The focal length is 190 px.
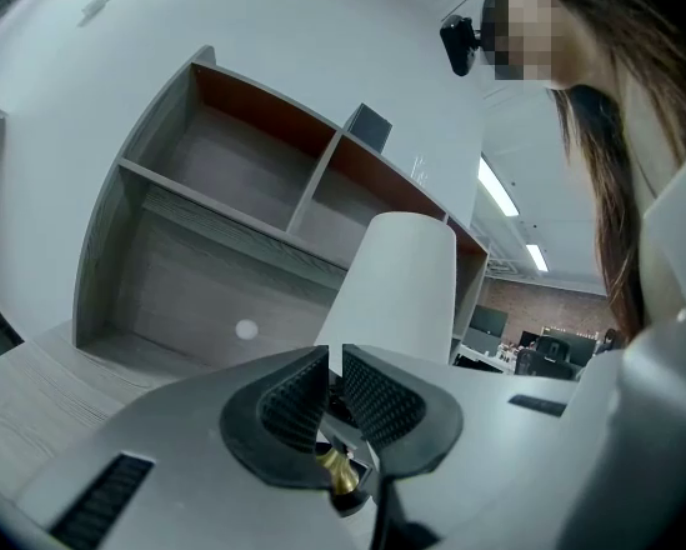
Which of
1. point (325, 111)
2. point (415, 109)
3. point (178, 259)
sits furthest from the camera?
point (415, 109)

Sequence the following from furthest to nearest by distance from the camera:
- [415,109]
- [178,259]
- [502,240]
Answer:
[502,240] > [415,109] > [178,259]

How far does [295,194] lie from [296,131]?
0.422 ft

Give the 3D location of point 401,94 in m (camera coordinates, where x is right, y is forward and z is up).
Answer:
(0.210, 0.467, 0.611)

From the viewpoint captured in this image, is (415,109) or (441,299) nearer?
(441,299)

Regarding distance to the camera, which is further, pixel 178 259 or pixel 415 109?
pixel 415 109

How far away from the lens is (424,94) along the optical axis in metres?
0.506

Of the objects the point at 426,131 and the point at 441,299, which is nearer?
the point at 441,299

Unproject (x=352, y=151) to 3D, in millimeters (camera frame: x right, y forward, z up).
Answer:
(20, 309, 229)

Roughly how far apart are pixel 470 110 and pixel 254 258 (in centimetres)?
116.5

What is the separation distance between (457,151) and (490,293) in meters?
6.203

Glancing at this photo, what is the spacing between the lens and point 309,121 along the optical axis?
0.261 meters

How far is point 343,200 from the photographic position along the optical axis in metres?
0.426

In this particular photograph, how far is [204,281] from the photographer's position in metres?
0.327

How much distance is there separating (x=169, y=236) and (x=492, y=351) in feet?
9.807

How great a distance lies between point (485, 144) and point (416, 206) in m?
2.241

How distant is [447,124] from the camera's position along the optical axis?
0.569 meters

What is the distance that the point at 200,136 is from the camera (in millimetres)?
268

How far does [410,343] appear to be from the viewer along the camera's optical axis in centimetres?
15.6

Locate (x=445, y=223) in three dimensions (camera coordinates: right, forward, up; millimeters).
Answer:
(236, 394, 116)

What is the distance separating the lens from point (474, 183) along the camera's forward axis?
66.3 centimetres

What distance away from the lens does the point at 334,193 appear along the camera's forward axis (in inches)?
16.27

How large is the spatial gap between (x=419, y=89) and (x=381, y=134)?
485mm
